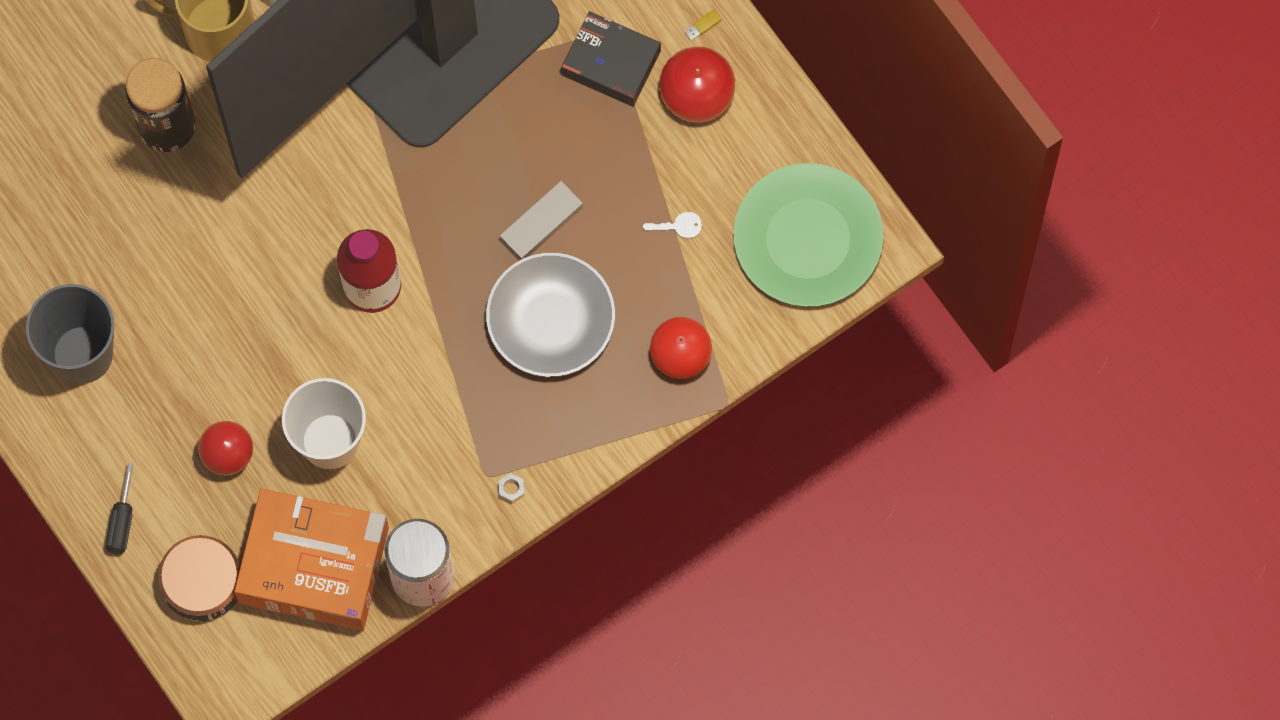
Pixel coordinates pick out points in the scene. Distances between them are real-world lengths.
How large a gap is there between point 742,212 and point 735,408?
687 mm

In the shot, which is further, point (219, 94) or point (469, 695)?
point (469, 695)

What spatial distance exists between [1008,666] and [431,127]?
1.036m

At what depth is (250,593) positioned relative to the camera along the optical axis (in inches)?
195.24

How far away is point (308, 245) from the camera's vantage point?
5.116 m

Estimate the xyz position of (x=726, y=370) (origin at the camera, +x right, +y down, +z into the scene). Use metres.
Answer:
(0.091, 0.011, 5.076)

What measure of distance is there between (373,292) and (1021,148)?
0.687 metres

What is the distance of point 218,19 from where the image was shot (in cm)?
518.0

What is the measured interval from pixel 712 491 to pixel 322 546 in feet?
2.831

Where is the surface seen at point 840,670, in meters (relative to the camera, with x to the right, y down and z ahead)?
(0.234, 0.363, 5.671)

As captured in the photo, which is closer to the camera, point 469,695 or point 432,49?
point 432,49

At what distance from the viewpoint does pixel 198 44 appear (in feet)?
16.815

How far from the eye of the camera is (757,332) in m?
5.087

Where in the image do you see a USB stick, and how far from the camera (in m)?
[703,25], 5.169 m

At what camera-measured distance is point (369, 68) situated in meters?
5.156

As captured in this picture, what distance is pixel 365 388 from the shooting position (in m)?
5.074

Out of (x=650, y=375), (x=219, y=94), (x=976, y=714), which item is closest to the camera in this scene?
(x=219, y=94)

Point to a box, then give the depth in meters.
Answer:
(311,559), 4.968 meters

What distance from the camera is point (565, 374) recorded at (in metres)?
5.048
